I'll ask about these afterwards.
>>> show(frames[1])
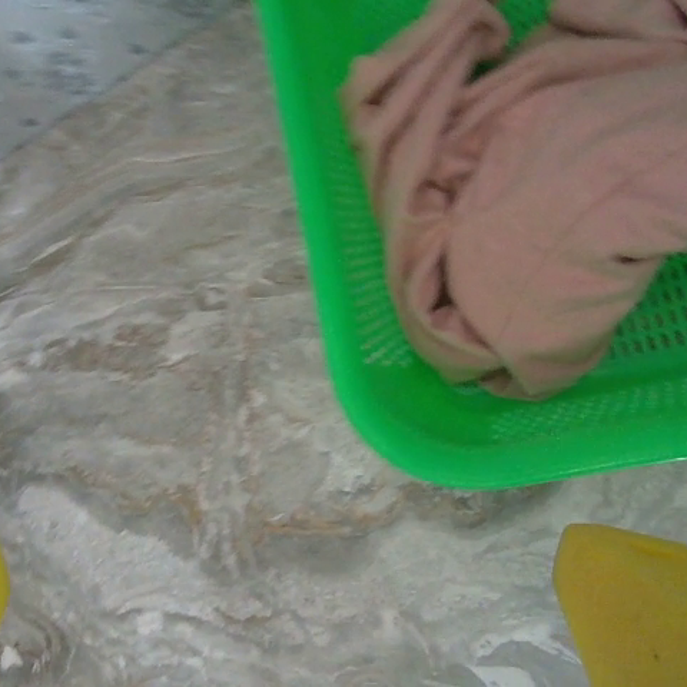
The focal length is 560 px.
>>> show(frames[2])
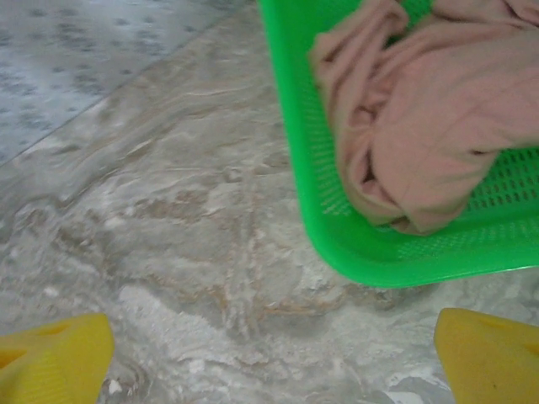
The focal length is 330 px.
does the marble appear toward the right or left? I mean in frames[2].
left
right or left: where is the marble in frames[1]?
left
